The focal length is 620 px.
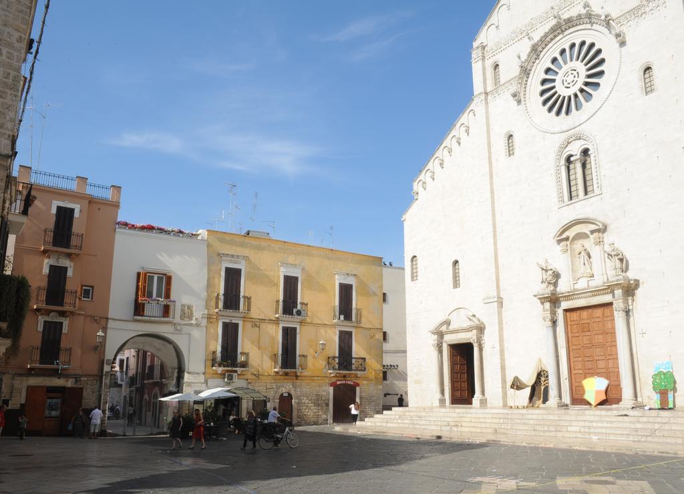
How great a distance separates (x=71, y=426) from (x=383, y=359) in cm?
1653

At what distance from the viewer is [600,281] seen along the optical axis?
2047 cm

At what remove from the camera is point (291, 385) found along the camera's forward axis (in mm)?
30734

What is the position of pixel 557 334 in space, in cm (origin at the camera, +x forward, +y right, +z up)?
(2181, 764, -309)

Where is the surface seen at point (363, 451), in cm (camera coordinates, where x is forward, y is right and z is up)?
(1628, 57, -542)

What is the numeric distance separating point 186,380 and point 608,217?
19.1m

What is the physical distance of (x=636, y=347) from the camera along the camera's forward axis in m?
19.1

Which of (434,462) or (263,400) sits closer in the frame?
(434,462)

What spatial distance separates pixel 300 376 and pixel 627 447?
18724 millimetres

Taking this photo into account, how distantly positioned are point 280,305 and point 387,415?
8.63 meters

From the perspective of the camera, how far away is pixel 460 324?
25.4 meters

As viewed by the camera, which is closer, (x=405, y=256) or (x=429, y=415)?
(x=429, y=415)

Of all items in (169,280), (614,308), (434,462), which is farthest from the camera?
(169,280)

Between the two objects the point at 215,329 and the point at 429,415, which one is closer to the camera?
the point at 429,415

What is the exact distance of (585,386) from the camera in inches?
810

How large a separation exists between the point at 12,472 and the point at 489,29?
2364 centimetres

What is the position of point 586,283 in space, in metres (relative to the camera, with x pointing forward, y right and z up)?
(20.94, 8.31, -1.24)

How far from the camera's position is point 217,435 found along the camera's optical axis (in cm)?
2295

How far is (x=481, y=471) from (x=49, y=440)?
17.0 m

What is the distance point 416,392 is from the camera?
27.2m

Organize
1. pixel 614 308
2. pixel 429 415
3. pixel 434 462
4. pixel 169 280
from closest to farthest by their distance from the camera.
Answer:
pixel 434 462 → pixel 614 308 → pixel 429 415 → pixel 169 280

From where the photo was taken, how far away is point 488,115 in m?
25.9

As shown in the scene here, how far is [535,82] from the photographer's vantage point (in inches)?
953
